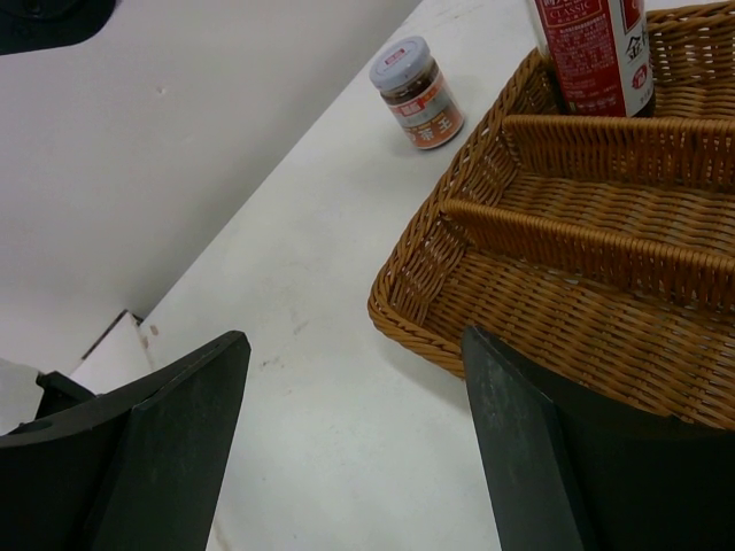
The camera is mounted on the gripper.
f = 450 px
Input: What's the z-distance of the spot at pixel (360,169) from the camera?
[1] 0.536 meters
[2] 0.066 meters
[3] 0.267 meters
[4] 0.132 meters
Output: [1]
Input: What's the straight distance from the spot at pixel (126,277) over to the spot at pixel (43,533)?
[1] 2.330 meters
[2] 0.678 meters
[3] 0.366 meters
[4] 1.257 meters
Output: [2]
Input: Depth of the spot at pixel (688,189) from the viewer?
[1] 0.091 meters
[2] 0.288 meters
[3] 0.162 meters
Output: [2]
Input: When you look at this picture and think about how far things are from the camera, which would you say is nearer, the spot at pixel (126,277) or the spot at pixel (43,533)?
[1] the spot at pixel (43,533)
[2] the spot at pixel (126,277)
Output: [1]
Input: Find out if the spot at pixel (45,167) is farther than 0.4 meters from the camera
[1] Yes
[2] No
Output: [1]
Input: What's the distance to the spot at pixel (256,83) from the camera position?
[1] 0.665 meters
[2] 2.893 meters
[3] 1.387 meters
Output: [1]
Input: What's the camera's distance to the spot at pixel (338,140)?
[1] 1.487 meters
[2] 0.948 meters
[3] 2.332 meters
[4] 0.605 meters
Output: [4]
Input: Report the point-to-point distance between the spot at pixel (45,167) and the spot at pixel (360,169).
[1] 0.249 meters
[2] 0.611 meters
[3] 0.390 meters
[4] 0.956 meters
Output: [3]
